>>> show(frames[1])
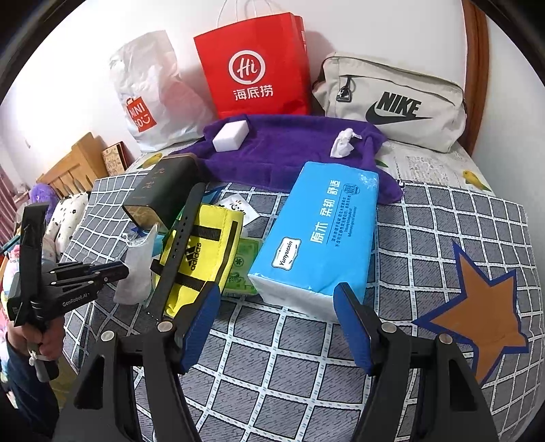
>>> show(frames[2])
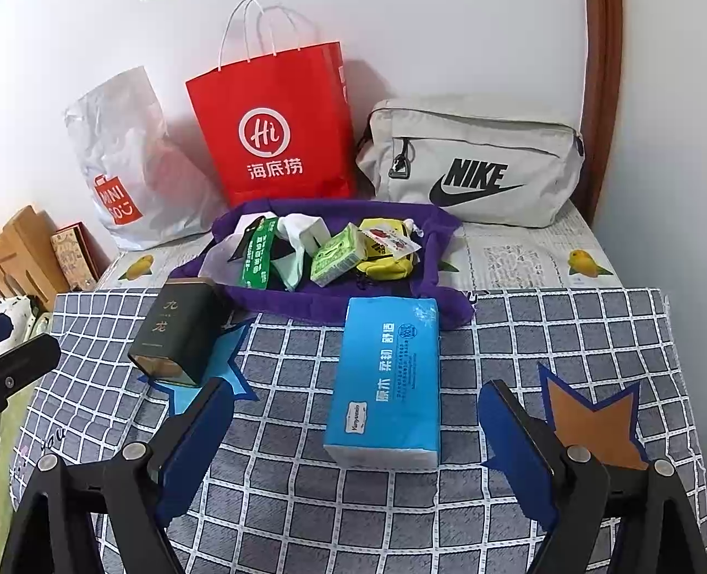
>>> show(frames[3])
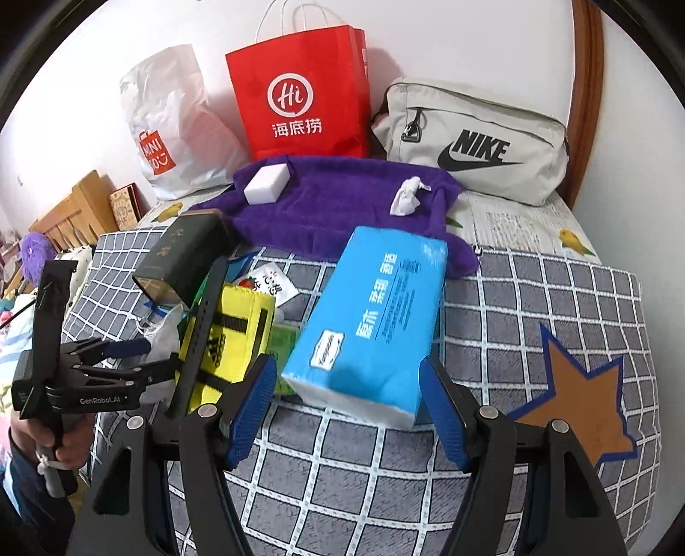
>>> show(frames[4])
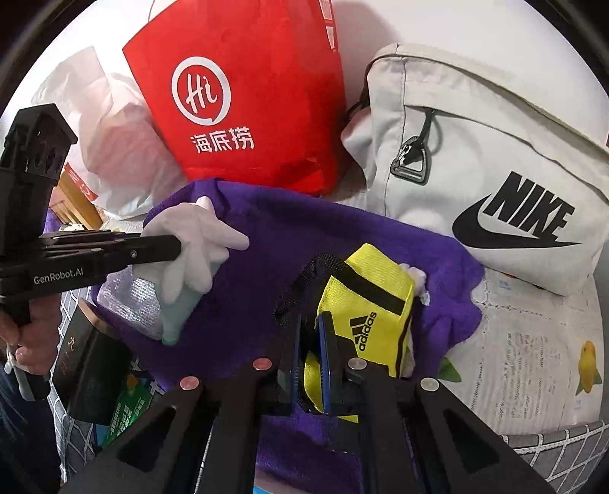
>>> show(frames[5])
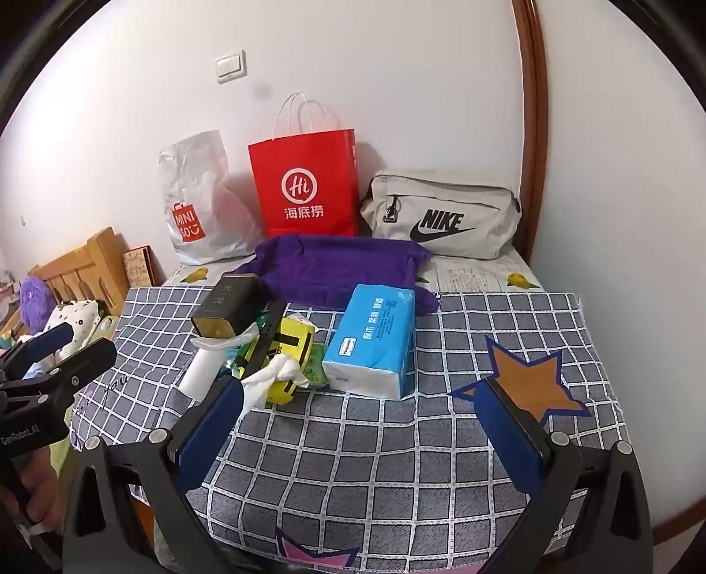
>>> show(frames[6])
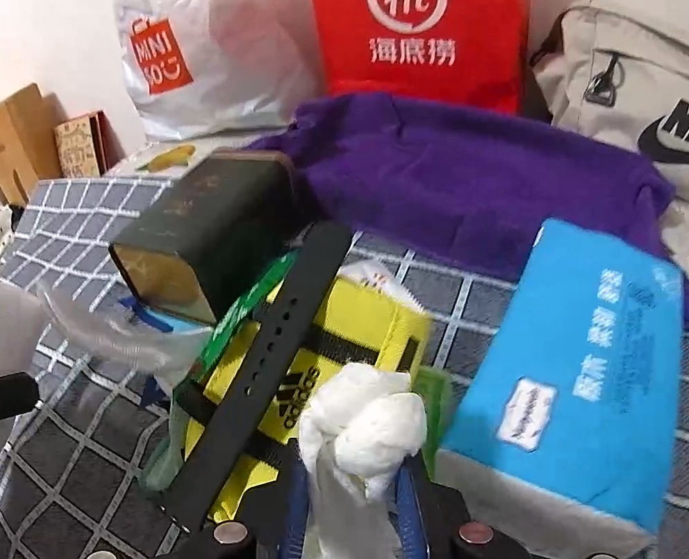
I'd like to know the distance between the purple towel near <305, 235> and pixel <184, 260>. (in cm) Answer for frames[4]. 11.9 cm
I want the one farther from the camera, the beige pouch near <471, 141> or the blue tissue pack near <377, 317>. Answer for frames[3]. The beige pouch
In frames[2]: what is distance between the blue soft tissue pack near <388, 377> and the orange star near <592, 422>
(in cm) 21.5 cm
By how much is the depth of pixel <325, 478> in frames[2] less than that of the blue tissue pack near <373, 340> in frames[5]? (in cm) 4.8 cm
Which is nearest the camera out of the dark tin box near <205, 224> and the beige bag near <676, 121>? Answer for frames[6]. The dark tin box
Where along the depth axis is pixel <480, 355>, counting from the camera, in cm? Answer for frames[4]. 14.1 cm
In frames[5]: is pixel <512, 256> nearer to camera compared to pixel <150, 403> No
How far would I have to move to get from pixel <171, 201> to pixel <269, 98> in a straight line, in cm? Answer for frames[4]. 18.9 cm
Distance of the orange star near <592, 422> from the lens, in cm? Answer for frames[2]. 25.3 cm
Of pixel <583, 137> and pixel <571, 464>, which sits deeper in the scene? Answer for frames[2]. Pixel <583, 137>
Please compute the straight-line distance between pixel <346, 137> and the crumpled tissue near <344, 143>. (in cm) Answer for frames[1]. 1.8 cm
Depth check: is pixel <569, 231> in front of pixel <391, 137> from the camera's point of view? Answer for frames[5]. Yes
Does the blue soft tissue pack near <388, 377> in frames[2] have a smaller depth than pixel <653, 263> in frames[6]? No
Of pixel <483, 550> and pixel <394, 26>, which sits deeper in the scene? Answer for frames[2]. Pixel <394, 26>
